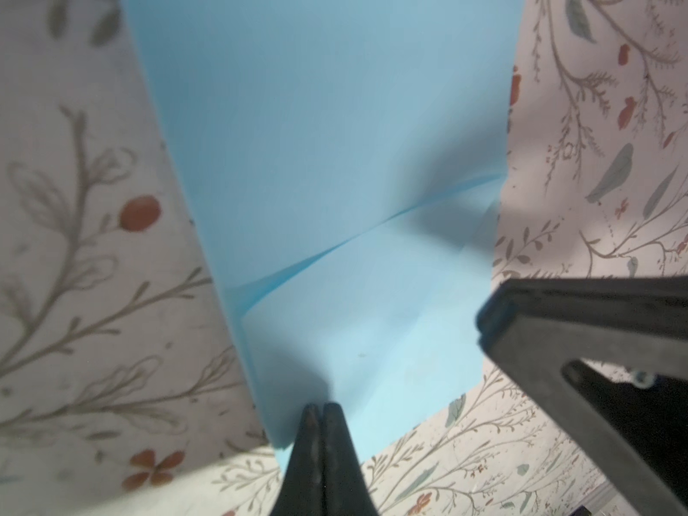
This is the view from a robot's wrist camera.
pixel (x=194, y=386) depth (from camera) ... 0.072 m
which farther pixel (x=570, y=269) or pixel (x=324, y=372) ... Pixel (x=570, y=269)
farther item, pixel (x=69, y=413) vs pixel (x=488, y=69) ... Pixel (x=488, y=69)
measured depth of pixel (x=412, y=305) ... 0.102 m
